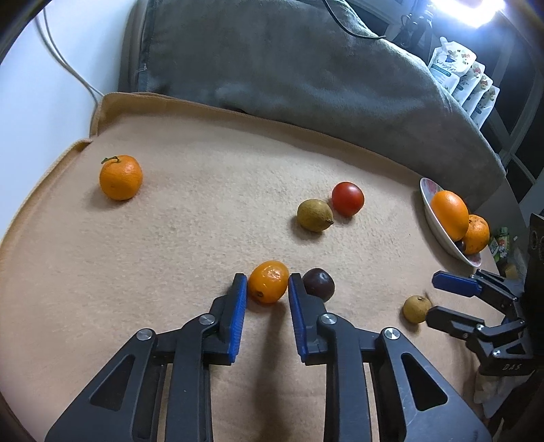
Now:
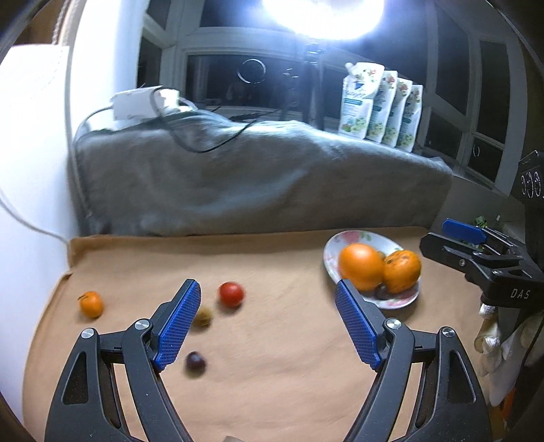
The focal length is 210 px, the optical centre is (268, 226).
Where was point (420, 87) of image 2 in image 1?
[496, 89]
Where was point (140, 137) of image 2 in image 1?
out of view
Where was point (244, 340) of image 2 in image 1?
[366, 261]
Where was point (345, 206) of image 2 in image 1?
[434, 156]
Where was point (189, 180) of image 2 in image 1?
[314, 56]
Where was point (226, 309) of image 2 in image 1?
[339, 217]
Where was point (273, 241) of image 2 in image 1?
[370, 161]
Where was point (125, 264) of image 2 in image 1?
[184, 135]
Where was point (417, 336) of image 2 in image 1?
on the gripper
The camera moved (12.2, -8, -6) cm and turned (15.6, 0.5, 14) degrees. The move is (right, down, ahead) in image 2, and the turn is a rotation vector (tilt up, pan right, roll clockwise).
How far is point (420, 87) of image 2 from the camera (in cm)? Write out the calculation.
Match in image 1: (496, 89)
Lens distortion: too large to triangulate
Depth by eye ≈ 38.8 cm
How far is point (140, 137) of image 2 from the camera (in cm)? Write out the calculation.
Match in image 1: out of view, so can't triangulate
Depth by eye ≈ 25.2 cm
